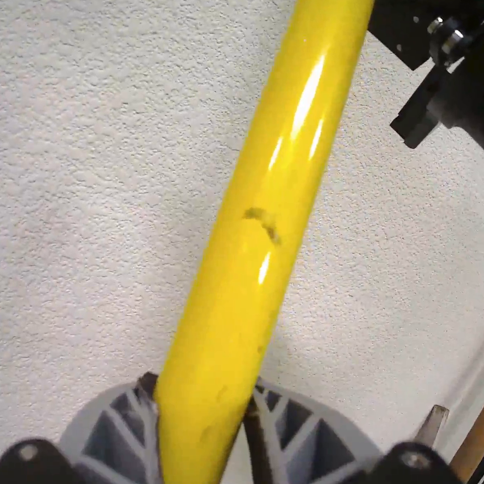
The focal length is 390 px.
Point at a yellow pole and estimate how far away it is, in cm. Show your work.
Position in the image: (269, 186)
Edges: (220, 205), (303, 235)
Size in the image = sqrt((303 - 220)^2 + (235 - 205)^2) = 88 px
Real size: about 2.5 cm
Distance from the camera = focal length * real size / size in the image = 390 * 2.5 / 88 = 11.1 cm
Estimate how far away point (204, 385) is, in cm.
10.1
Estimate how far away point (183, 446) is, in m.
0.100
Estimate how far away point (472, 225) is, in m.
0.454
